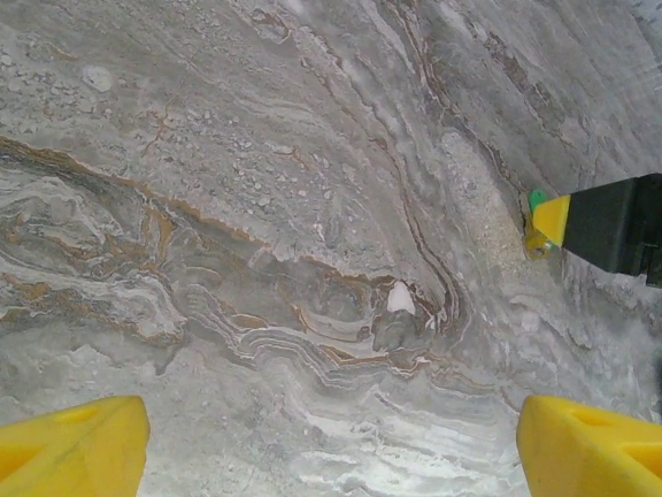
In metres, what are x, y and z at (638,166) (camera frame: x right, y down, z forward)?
(0.353, -0.094, 0.517)

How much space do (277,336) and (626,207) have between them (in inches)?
8.86

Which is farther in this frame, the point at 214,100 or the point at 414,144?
the point at 414,144

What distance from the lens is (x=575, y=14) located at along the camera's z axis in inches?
18.70

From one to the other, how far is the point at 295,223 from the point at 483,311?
0.151m

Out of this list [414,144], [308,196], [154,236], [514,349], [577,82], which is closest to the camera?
[154,236]

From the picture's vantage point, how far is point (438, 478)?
0.817ft

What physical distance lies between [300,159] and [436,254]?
107mm

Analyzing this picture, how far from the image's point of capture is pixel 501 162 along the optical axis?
0.340 meters

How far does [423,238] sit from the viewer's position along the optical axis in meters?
0.273

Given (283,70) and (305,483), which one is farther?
(283,70)

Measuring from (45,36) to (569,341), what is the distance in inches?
15.19

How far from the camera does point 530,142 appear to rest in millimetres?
373

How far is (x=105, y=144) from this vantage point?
0.172 m

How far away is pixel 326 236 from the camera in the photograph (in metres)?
0.230

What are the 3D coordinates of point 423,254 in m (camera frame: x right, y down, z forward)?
(0.055, 0.004, 0.271)

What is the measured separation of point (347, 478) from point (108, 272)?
5.65 inches

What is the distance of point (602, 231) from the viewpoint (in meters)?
0.284

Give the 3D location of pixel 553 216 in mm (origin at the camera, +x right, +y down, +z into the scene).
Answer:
(152, -22, 309)

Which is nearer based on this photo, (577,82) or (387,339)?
(387,339)

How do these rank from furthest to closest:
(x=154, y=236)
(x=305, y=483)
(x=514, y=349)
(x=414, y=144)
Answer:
(x=514, y=349), (x=414, y=144), (x=305, y=483), (x=154, y=236)

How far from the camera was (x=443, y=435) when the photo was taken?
0.844ft

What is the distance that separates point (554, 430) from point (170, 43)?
20.0cm
